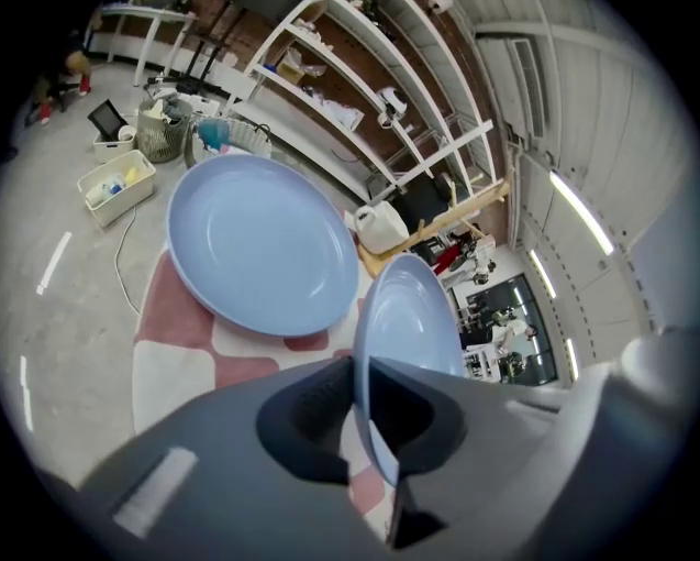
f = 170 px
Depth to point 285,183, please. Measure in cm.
approximately 23.1 centimeters

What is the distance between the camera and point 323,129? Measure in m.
approximately 1.654 meters

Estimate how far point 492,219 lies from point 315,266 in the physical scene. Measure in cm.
approximately 511.9 centimeters

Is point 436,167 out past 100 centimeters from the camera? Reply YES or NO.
YES

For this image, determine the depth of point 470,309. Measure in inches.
approximately 180.9 inches

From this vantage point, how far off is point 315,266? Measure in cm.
approximately 24.2 centimeters

